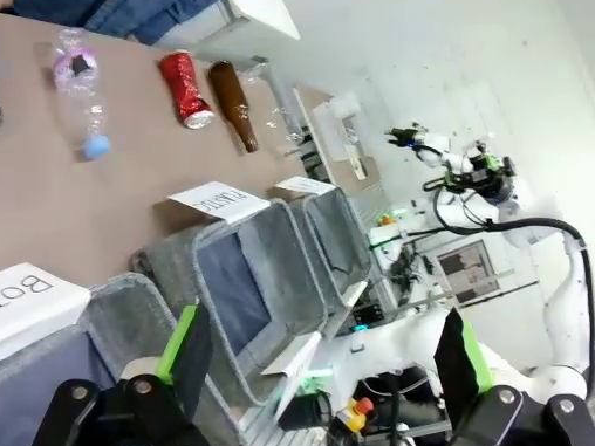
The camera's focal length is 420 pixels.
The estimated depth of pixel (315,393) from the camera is 3 feet.
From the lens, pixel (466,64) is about 10 feet away.
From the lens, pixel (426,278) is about 9 feet away.
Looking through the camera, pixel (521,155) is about 10 feet away.
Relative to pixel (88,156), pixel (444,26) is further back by 9 feet.
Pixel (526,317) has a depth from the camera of 11 feet.
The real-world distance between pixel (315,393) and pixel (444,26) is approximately 11 feet.
